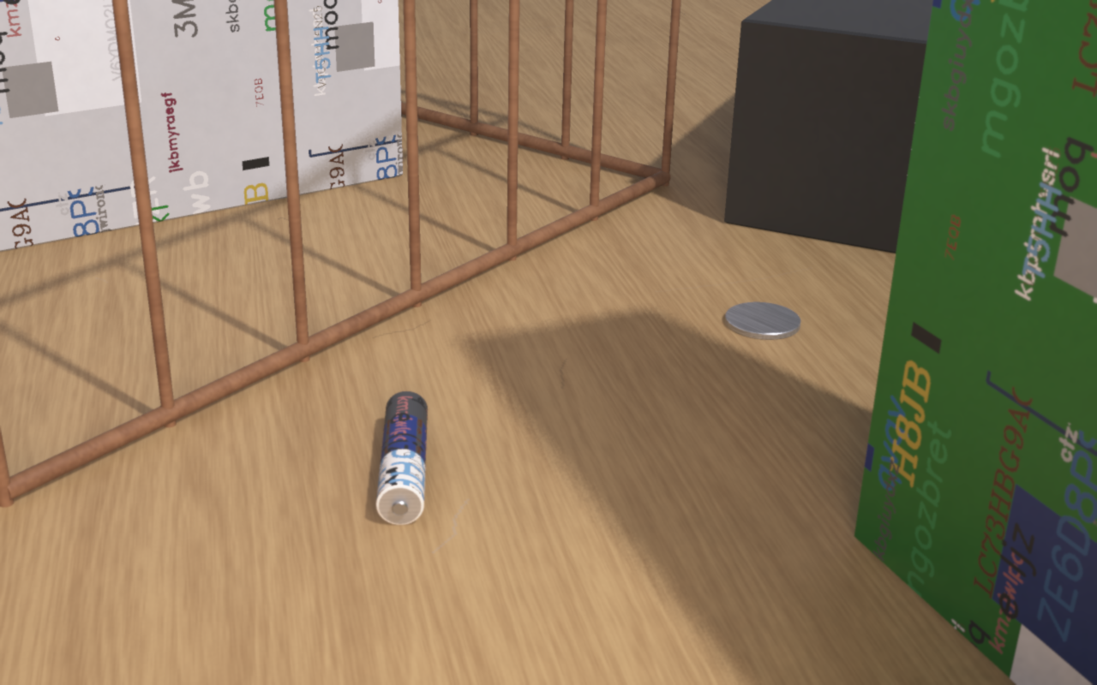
The coin at (x=763, y=320) has a depth from the camera of 39.8 centimetres.
Of the battery at (x=403, y=459) and point (x=690, y=28), the one in front from the camera's view is the battery at (x=403, y=459).
From the viewpoint of this photo, point (x=248, y=545) is 29.5 centimetres away.
For point (x=253, y=662) versus point (x=320, y=146), the deeper object is point (x=320, y=146).
Of point (x=485, y=254) and point (x=2, y=468), the shallower in depth is point (x=2, y=468).
A string stretched from point (x=253, y=662) to point (x=1077, y=246) would measure 16.8 centimetres.
